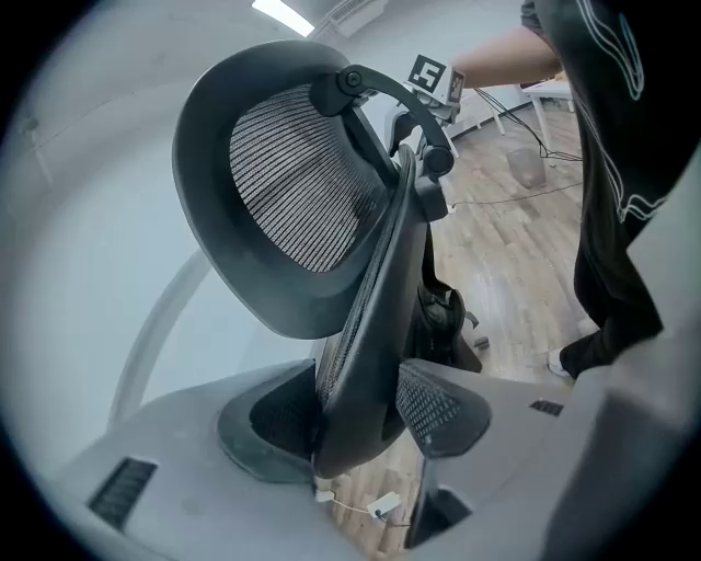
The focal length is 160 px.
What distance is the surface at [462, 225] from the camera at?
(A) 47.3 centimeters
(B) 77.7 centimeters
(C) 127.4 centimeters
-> C
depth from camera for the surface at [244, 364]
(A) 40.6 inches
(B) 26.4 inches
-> A
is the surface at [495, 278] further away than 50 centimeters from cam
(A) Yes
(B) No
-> A
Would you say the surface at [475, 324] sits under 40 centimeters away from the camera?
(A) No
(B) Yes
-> A
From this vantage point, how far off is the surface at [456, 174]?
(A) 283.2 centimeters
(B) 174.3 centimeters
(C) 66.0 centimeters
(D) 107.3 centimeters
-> B
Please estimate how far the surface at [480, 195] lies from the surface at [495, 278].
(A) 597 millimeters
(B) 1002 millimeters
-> B
